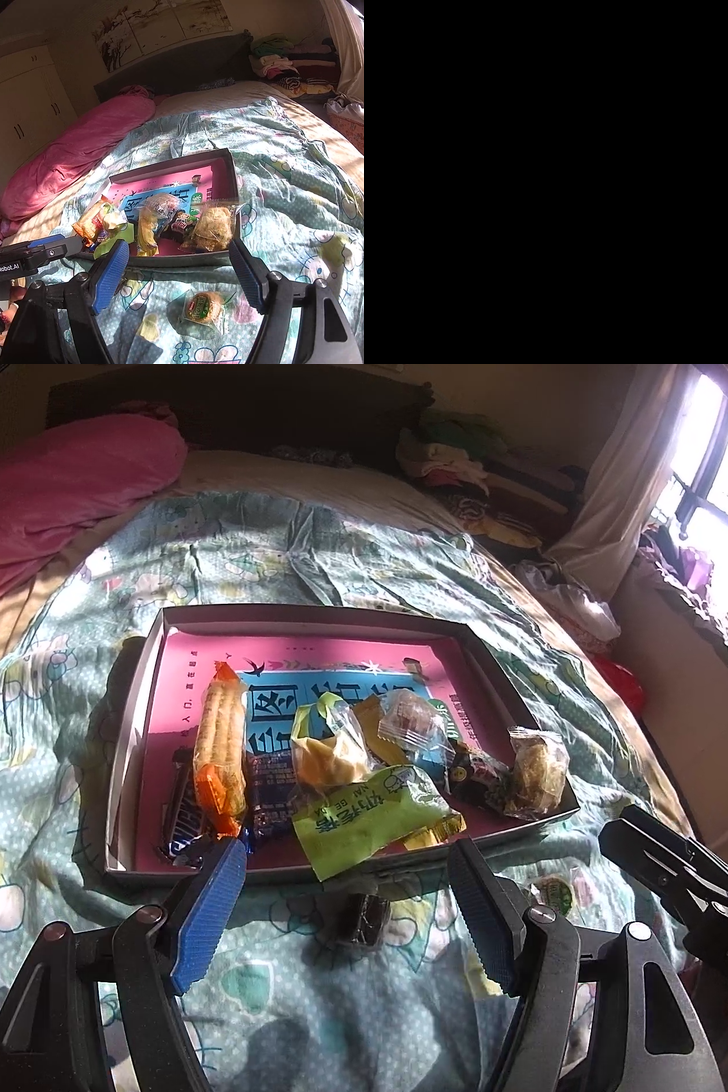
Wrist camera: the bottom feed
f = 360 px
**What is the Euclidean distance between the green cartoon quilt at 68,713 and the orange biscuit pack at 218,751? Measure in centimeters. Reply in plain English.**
That's roughly 16.6 cm.

